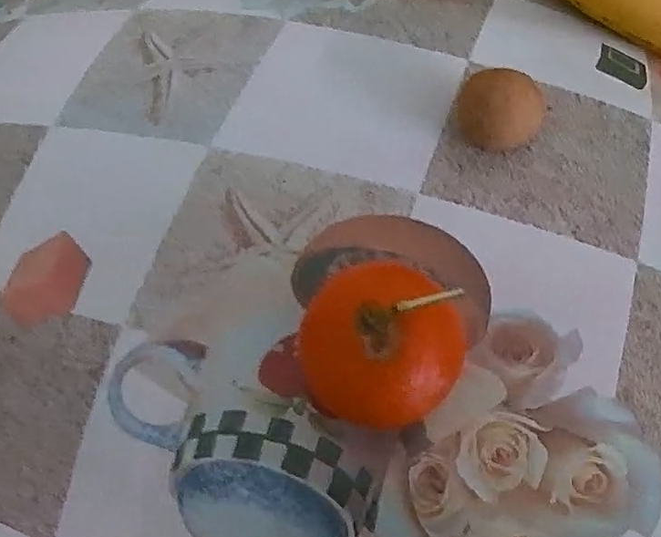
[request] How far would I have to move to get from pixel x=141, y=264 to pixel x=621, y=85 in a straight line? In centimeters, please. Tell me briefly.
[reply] The 3D distance between pixel x=141, y=264 and pixel x=621, y=85 comes to 17.4 cm.
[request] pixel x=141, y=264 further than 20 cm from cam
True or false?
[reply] False
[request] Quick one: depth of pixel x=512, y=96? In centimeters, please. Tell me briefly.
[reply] Measured from the camera, pixel x=512, y=96 is 15.1 cm away.
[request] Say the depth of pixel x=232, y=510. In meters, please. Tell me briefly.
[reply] The camera is separated from pixel x=232, y=510 by 0.124 m.
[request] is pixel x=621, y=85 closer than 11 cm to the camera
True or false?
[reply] False
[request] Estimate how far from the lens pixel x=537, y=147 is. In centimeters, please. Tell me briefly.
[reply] The estimated depth of pixel x=537, y=147 from the camera is 16.8 cm.
